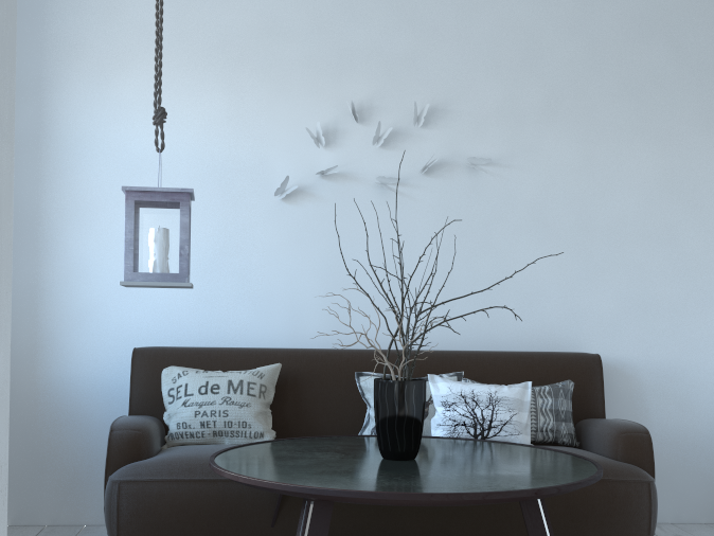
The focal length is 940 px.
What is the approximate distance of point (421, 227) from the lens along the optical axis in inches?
177

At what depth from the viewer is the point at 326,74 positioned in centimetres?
451

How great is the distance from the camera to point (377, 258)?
4479mm

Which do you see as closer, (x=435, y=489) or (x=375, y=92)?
(x=435, y=489)

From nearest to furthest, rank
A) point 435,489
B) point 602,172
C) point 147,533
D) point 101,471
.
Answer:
point 435,489, point 147,533, point 101,471, point 602,172

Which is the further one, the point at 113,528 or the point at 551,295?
the point at 551,295

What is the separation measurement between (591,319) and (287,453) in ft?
6.43

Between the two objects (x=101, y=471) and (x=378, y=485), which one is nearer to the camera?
(x=378, y=485)

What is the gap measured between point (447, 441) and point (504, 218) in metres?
1.33

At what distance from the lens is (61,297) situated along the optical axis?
434cm

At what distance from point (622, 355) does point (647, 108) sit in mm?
1214

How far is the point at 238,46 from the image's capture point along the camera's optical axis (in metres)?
4.48

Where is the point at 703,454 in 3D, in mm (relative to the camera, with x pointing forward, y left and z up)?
(4578, -1701, -917)

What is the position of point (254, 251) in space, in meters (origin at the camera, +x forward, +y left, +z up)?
(4.43, 0.48, 0.08)

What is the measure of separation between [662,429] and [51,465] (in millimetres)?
2918

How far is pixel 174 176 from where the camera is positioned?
14.5ft

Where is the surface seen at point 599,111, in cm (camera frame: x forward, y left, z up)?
(462, -118, 76)

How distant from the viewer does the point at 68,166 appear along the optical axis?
4370mm

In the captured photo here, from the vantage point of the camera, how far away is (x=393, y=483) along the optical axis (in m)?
2.67

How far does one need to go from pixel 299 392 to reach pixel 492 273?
112 cm

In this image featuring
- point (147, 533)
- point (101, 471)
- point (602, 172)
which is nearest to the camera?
point (147, 533)

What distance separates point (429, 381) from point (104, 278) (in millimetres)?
1590

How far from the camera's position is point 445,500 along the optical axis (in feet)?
8.21
